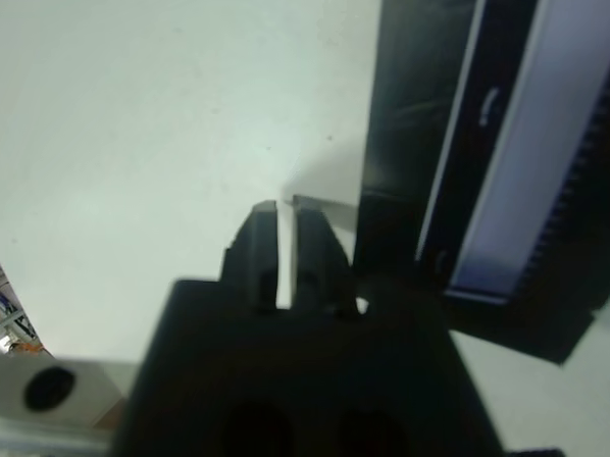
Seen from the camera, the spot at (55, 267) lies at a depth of 293 millimetres.
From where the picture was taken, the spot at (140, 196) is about 164 millimetres away.
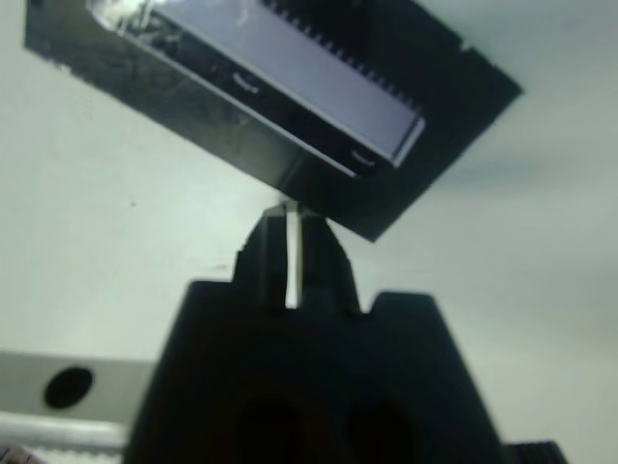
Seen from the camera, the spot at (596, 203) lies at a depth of 102 millimetres.
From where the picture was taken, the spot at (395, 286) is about 135 millimetres away.
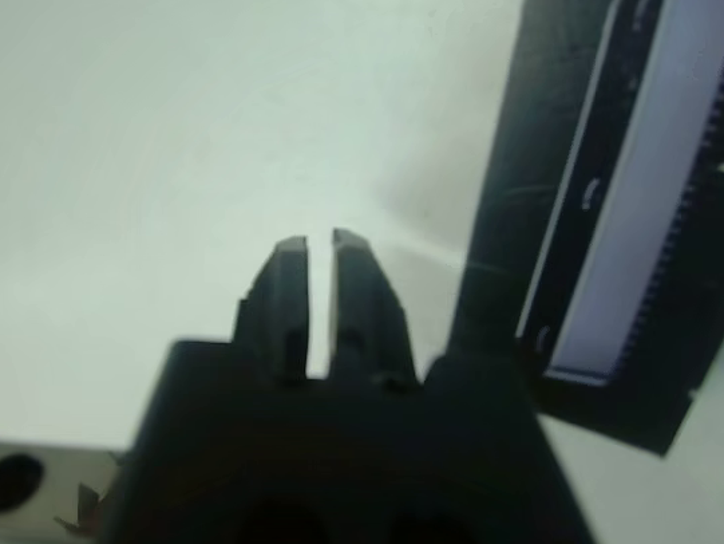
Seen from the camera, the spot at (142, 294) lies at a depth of 218 millimetres.
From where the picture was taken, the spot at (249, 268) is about 176 millimetres away.
